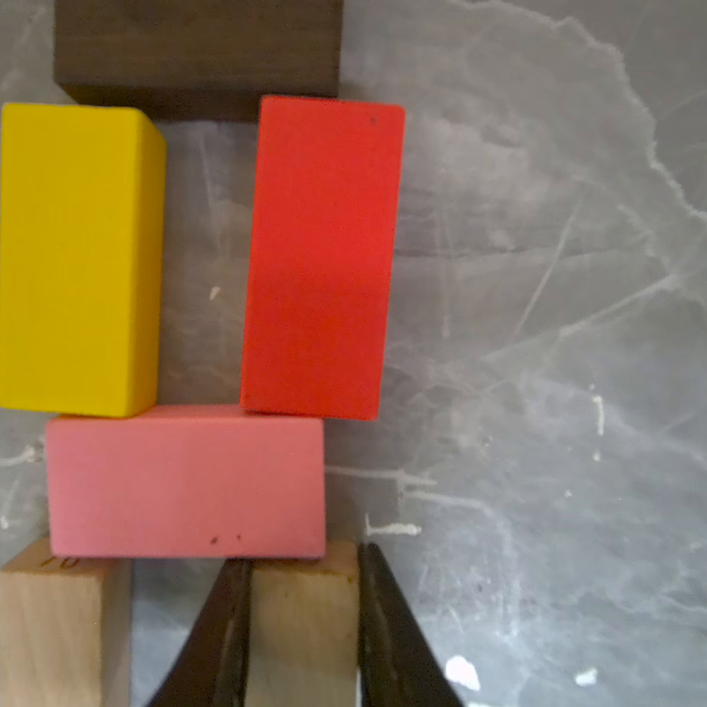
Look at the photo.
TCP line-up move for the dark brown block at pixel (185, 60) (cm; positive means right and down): [-2.3, -10.0]
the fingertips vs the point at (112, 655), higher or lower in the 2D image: higher
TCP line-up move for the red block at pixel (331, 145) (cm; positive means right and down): [0.7, -8.5]
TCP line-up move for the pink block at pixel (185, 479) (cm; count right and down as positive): [-2.4, -2.5]
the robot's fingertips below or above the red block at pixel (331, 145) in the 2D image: below
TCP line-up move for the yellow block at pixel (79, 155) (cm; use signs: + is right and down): [-4.5, -8.3]
